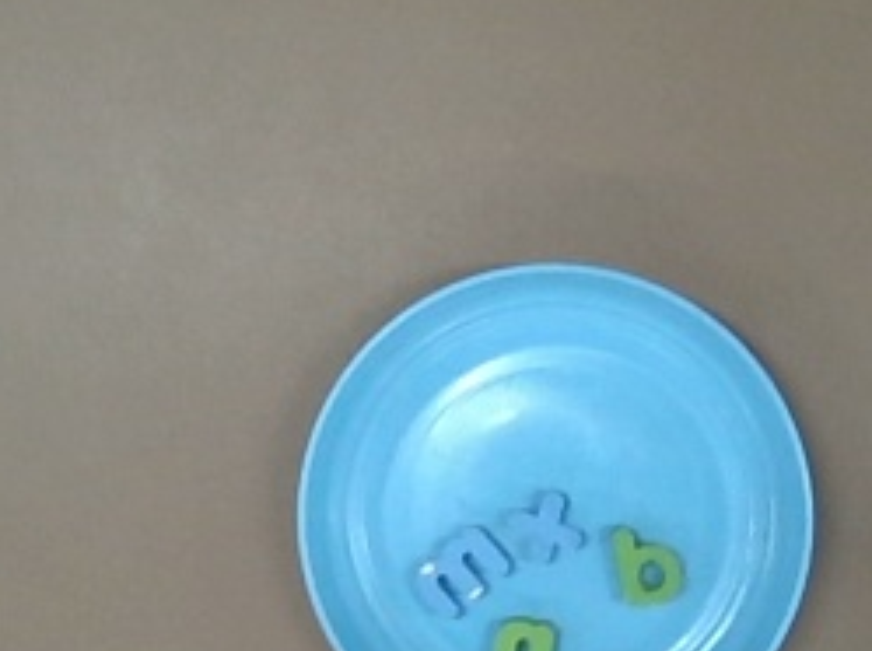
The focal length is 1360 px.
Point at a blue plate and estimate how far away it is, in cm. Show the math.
Pixel: (558, 474)
Opposite edges: (299, 519), (814, 519)
Size in pixels = 814 - 299 = 515 px
Physical size: about 20.0 cm
Depth = focal length * physical size / size in pixels = 1360 * 20.0 / 515 = 52.8 cm
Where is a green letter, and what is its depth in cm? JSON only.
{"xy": [653, 572], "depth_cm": 54.4}
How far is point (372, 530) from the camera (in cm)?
54.9
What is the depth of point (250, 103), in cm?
55.3
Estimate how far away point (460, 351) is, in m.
0.54
